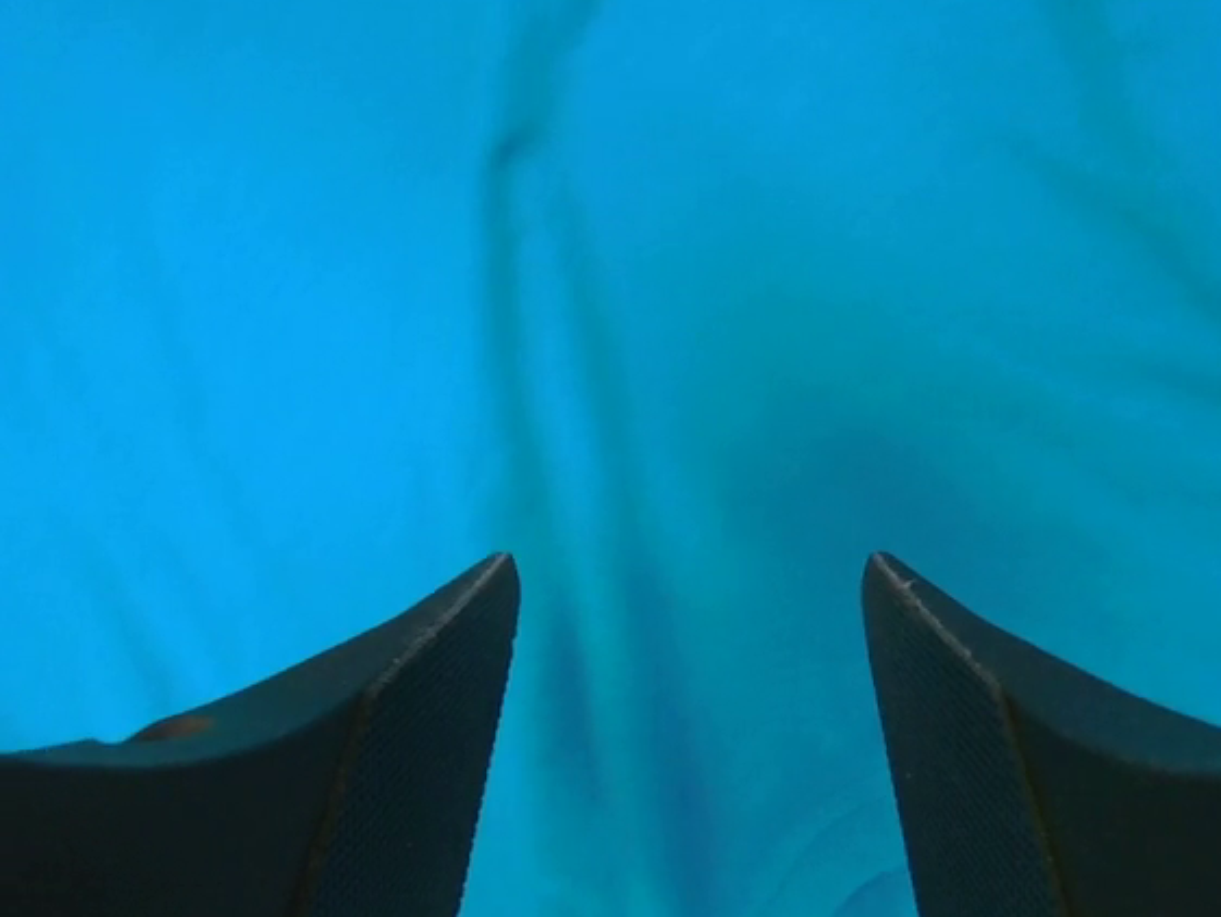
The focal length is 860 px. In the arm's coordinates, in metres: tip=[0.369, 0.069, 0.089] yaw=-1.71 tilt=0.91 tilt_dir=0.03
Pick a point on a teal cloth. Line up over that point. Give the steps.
Teal cloth: at (687, 270)
Going straight down, the gripper lands at: (752, 544)
Gap right in the image ≈ -0.017 m
Gap up in the image ≈ 0.071 m
Image right, in the arm's axes = (cos(yaw), sin(yaw)) = (cos(-1.71), sin(-1.71)) = (-0.139, -0.990)
Image up, in the arm's axes = (-sin(yaw), cos(yaw)) = (0.990, -0.139)
Move = gap right · image right + gap up · image up = -0.017 · (-0.139, -0.990) + 0.071 · (0.990, -0.139) = (0.073, 0.007) m
New position = tip + move = (0.369, 0.069) + (0.073, 0.007) = (0.442, 0.076) m
Distance to move = √(0.073² + 0.007²) = 0.073 m
Lined up to begin with (within 0.02 m)? 0.073 ≥ 0.02, so no
